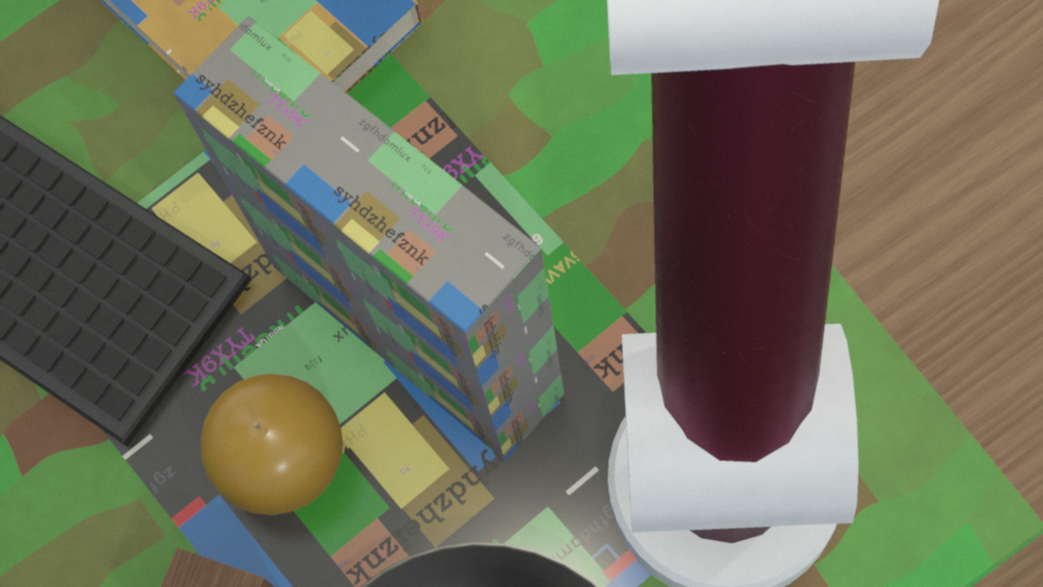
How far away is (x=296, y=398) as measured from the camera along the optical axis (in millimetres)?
1066

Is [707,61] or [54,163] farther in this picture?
[54,163]

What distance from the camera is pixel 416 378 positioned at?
1.11 meters

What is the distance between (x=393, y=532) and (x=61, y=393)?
225 millimetres

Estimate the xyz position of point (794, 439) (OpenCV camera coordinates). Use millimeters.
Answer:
(136, 73, 915)

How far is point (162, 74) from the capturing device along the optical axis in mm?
1218

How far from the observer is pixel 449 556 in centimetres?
107.9

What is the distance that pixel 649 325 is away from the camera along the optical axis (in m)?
1.14

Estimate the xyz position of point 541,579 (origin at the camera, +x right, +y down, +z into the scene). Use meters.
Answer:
(0.012, 0.168, 1.075)

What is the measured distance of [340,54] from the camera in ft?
3.87

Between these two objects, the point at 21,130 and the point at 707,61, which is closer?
the point at 707,61

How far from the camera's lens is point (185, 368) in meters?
1.15

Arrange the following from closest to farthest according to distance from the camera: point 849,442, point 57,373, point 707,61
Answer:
point 707,61
point 849,442
point 57,373

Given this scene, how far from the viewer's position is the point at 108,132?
120.7 centimetres

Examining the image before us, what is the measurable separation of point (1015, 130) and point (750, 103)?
1.45 m

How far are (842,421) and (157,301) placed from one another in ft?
1.50

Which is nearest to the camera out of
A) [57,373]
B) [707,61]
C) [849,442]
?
[707,61]

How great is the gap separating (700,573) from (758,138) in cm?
40.6

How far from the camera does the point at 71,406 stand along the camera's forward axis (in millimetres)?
1133

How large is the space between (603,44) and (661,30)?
56.2cm

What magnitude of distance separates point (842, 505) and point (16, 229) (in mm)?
561

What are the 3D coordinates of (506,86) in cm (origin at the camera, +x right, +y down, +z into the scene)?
(-1.0, -13.5, 119.9)
